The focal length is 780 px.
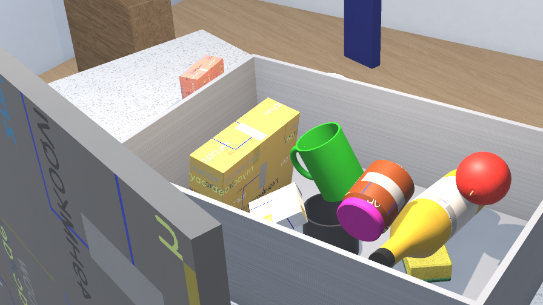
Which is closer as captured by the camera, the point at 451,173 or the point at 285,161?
the point at 451,173

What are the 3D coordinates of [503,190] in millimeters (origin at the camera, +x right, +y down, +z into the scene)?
(325, 53, 1088)

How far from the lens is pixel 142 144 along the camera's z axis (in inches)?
48.08

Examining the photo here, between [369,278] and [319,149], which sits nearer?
[369,278]

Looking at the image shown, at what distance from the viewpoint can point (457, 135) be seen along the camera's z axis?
1.235 m

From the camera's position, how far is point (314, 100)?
1375 millimetres

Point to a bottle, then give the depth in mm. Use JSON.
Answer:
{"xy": [426, 223], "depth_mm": 1045}

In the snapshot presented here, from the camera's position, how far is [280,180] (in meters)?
1.310

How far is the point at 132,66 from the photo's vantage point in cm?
179.2

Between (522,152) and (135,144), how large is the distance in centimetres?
59.3

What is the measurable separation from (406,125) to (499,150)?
0.157 metres

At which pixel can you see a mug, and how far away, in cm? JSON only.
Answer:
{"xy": [327, 160], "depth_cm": 112.2}

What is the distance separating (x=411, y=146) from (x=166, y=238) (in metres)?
0.907

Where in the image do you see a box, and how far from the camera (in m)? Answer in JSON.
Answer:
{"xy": [247, 157], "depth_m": 1.170}

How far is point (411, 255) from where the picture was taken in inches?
40.81

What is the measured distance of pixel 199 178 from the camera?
1166mm

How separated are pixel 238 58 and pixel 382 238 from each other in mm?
723

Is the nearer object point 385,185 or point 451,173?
point 385,185

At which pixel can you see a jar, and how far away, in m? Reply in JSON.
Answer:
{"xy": [375, 200], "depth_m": 1.015}

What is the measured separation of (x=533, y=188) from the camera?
3.934 feet

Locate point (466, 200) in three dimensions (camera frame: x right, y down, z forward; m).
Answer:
(0.284, 0.069, 1.134)
